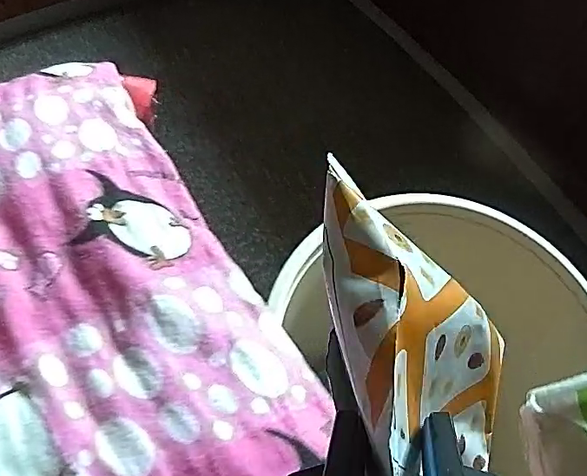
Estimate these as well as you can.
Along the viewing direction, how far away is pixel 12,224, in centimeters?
Roughly 21.4 centimeters
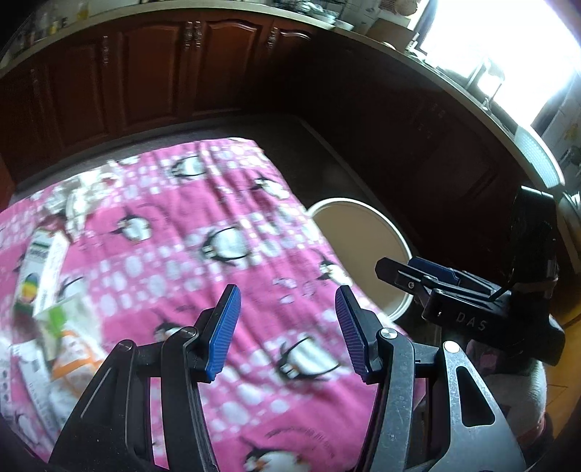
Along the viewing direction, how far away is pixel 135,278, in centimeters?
Roughly 18.8 centimeters
